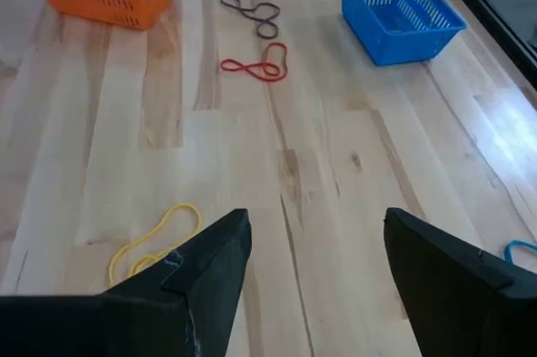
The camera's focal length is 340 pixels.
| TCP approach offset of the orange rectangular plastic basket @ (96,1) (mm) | 352 |
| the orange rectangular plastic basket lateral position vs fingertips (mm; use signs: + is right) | -246 |
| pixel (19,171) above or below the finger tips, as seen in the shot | above |
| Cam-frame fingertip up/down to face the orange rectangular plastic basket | up |
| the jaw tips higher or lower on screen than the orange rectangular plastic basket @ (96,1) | lower |
